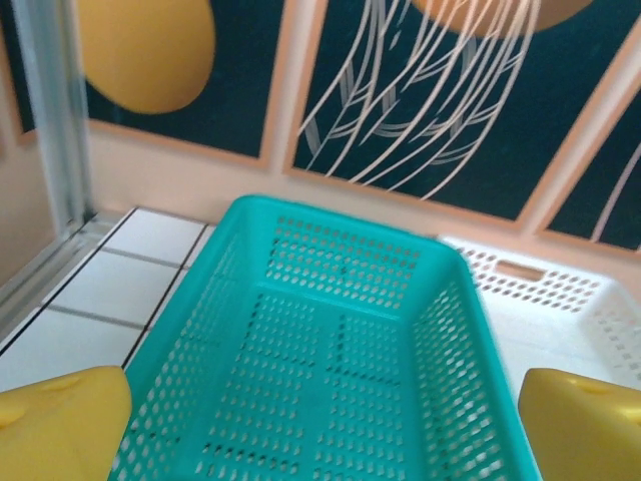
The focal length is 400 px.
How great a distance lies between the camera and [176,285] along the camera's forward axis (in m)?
0.449

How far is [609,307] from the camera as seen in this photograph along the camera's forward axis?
514 millimetres

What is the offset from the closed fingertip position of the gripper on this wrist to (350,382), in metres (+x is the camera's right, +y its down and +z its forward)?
(0.030, 0.104, 0.297)

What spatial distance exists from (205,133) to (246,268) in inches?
6.98

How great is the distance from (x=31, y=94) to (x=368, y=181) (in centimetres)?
39.5

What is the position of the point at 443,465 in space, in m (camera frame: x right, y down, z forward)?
(0.100, 0.178, 0.314)

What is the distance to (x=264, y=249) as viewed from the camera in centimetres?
45.8

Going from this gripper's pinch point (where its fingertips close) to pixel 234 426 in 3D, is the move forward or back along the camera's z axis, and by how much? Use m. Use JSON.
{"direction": "forward", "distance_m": 0.235}

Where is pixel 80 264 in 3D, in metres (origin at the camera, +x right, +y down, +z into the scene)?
(-0.268, 0.024, 0.443)

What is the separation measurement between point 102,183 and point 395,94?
0.399 m

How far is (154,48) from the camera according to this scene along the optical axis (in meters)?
0.436

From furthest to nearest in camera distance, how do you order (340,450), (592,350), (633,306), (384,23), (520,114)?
(592,350) > (633,306) > (520,114) > (384,23) > (340,450)

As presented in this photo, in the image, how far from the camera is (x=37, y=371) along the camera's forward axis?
33.2 centimetres

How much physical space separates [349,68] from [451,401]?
351 mm

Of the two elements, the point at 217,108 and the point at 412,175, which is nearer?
the point at 217,108

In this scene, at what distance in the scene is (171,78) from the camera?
1.484 ft

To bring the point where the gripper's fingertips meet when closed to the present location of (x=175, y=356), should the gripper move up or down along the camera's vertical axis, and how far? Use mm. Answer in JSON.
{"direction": "down", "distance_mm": 46}

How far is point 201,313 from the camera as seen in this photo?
324 mm

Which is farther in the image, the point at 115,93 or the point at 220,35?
the point at 115,93

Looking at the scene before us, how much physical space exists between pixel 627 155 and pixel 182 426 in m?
0.559

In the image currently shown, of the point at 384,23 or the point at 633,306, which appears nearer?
the point at 384,23

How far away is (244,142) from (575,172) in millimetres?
410

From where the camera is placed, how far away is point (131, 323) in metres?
0.393

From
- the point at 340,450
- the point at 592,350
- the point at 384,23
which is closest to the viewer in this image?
the point at 340,450

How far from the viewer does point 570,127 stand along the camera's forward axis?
0.455 m

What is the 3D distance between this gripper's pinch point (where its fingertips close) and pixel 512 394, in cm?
25.5

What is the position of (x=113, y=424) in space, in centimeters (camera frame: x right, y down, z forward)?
(-4.6, 4.1, 8.9)
